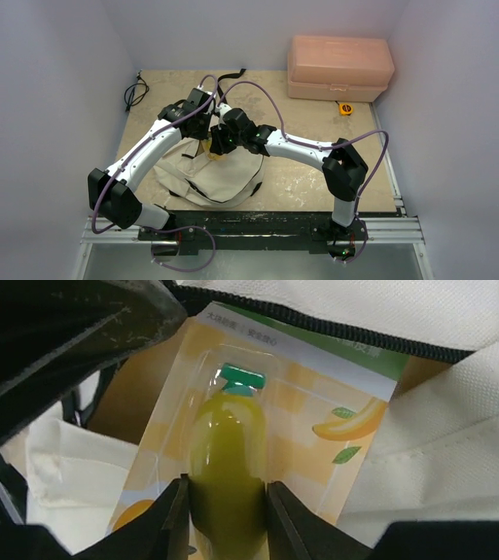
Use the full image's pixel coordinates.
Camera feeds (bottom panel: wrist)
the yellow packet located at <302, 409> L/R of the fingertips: right
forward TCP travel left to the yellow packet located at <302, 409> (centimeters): 2.0
